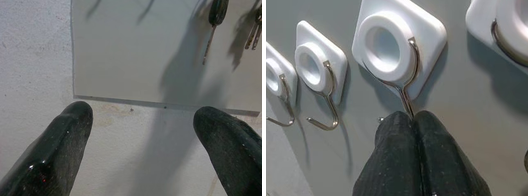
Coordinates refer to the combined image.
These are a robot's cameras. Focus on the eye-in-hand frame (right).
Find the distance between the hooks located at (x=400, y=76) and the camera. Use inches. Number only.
4.4
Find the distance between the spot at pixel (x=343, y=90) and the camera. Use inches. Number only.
6.3
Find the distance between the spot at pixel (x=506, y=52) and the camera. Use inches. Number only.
3.4
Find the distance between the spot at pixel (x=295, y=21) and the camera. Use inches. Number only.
6.5
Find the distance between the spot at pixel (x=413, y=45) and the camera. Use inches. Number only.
4.1
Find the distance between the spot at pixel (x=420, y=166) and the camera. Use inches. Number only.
2.7
